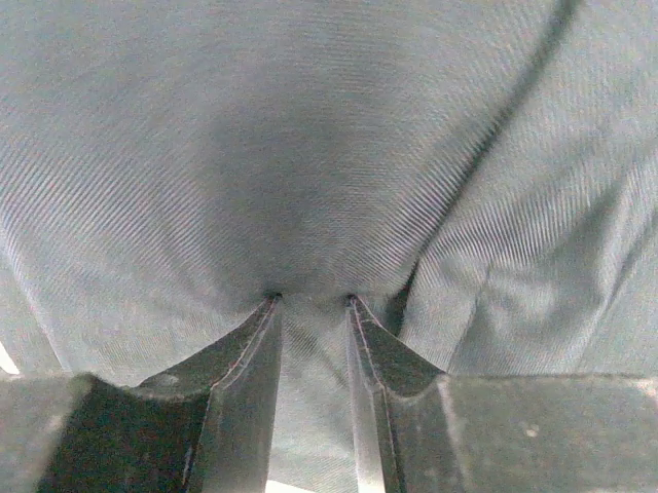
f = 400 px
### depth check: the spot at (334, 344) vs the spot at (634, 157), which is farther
spot at (334, 344)

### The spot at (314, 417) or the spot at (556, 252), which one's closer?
spot at (556, 252)

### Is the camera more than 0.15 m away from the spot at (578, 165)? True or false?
false

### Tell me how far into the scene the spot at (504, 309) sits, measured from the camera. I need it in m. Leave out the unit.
0.140

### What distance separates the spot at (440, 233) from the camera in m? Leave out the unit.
0.132

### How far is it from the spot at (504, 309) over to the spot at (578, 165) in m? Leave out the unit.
0.053

